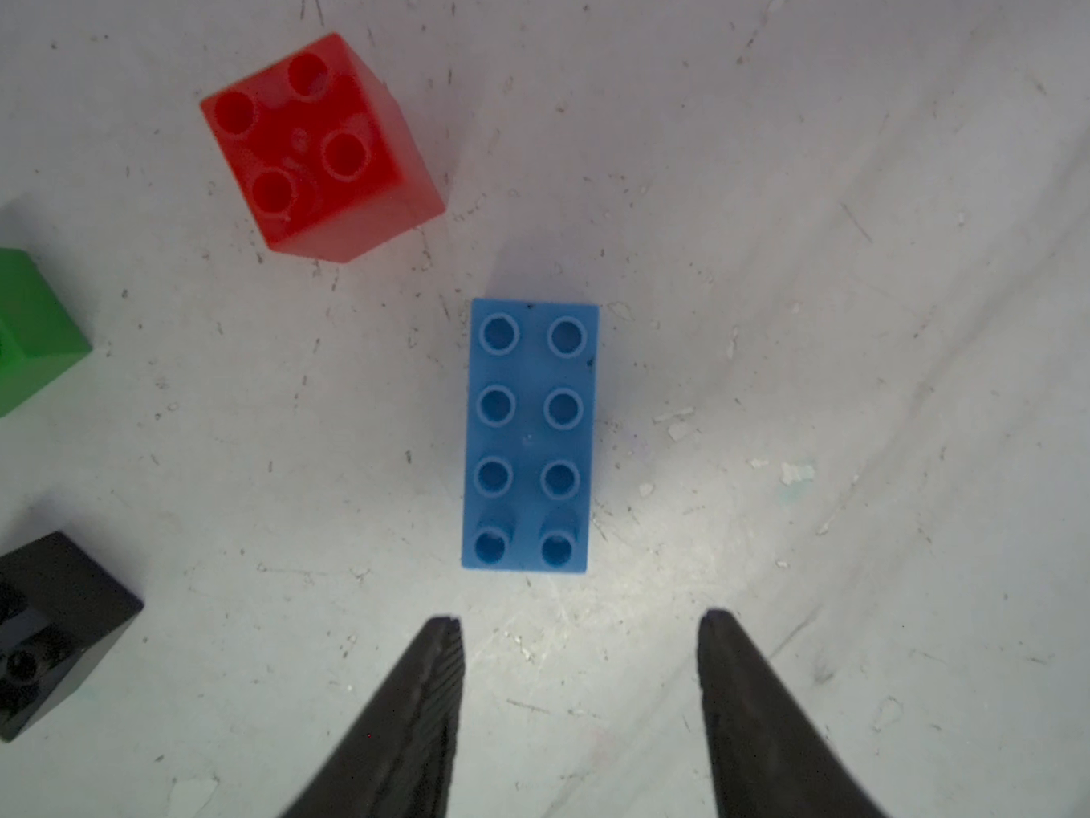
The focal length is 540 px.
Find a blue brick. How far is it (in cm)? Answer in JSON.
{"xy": [534, 340], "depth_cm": 13.5}
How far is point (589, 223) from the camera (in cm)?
15.3
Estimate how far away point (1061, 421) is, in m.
0.157
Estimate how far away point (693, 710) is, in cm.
15.9
